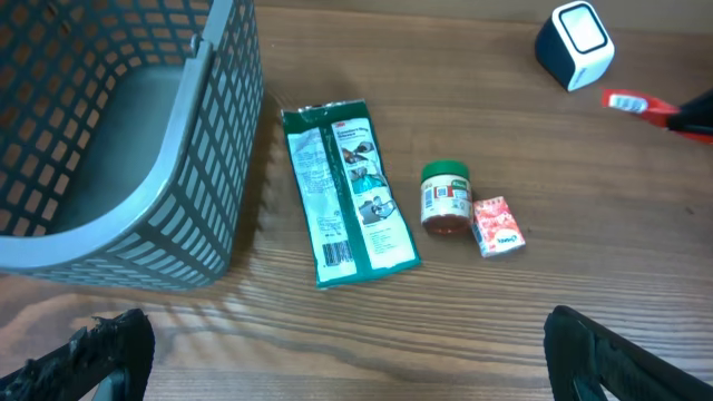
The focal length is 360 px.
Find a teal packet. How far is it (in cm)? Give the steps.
Pixel: (360, 234)
Edge pixels: (302, 201), (387, 182)
Size in the image = √((387 - 302)² + (201 - 182)²) = 87 px
True size ≈ 12.3 cm
Distance = focal length · true size / size in the image = 360 · 12.3 / 87 = 50.9 cm
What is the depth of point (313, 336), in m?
0.442
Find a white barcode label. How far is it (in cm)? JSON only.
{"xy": [630, 104], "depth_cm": 39.1}
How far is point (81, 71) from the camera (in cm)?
50.4
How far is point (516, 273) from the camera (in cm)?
48.5
